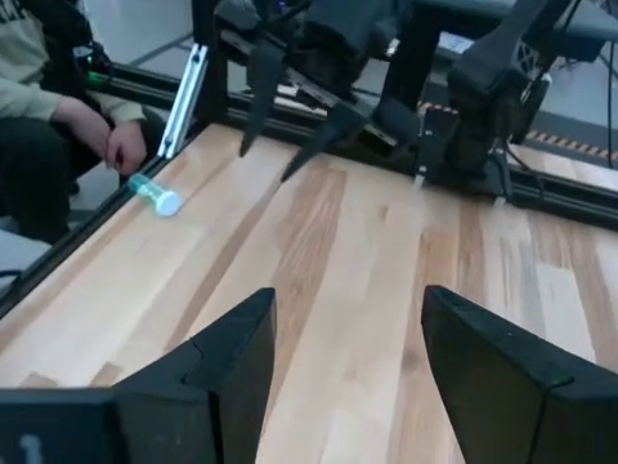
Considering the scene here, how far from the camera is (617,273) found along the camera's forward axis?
475 millimetres

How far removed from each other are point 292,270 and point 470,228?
0.232 m

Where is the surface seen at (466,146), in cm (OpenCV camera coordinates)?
(20.2, -11.0, 53.1)

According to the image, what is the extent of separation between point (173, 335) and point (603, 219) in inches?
21.26

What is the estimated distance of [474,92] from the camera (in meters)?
0.472

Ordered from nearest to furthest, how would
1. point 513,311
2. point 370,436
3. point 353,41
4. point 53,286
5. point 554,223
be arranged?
point 353,41 → point 370,436 → point 53,286 → point 513,311 → point 554,223

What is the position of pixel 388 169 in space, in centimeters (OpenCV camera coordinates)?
(11.0, -8.7, 57.7)

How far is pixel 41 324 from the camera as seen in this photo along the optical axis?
33.6cm

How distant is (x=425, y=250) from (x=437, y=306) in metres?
0.384

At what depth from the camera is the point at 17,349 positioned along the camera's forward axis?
318 mm

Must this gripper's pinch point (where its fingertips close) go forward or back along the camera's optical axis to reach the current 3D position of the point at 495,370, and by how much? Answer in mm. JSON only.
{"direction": "back", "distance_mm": 39}

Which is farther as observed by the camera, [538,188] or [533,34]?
[538,188]

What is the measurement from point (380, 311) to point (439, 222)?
0.169 meters

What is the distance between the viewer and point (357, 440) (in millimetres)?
300

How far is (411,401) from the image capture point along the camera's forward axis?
327mm

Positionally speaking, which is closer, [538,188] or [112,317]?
[112,317]

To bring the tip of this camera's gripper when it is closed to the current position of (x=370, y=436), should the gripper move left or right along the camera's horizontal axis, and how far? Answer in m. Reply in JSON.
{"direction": "right", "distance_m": 0.034}

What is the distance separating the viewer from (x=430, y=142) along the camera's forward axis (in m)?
0.590

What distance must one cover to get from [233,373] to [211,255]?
0.360 m

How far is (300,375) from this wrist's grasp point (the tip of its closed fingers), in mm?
244

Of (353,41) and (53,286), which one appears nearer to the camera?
(353,41)

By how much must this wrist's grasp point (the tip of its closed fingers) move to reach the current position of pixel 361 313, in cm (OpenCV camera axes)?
(3.7, 5.7, 27.7)

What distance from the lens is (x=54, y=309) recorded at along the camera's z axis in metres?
0.347

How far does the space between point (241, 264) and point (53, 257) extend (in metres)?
0.174

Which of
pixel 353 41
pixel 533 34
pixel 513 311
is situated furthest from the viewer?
pixel 533 34

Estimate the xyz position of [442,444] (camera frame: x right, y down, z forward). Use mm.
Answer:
(99, 157, 305)

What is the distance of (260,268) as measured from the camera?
41.3 cm
